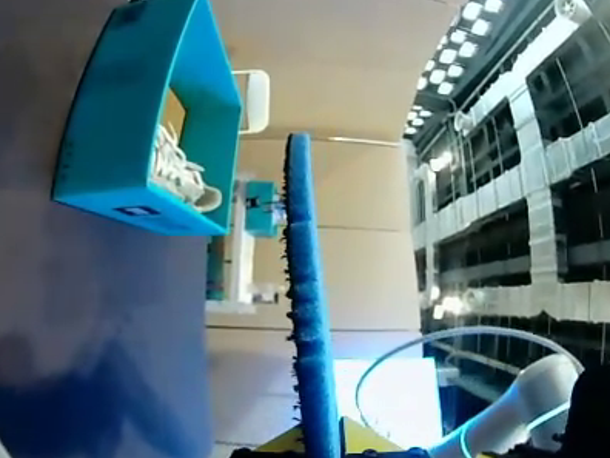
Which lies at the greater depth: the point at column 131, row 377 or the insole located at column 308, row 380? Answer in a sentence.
I think the point at column 131, row 377.
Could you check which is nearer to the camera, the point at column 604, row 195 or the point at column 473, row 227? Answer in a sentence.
It's the point at column 604, row 195.
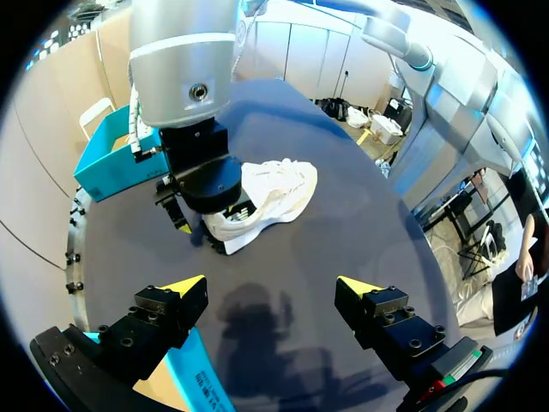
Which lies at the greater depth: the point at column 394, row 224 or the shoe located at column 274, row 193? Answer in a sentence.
I think the point at column 394, row 224.
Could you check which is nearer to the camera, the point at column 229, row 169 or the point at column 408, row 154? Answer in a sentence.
It's the point at column 229, row 169.
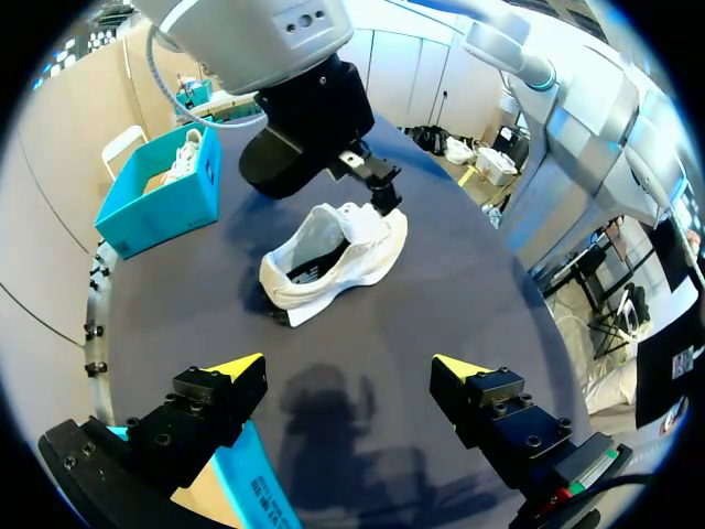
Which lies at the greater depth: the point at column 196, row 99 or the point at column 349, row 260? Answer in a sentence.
I think the point at column 196, row 99.
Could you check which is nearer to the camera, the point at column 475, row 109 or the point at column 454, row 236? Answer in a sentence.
It's the point at column 454, row 236.
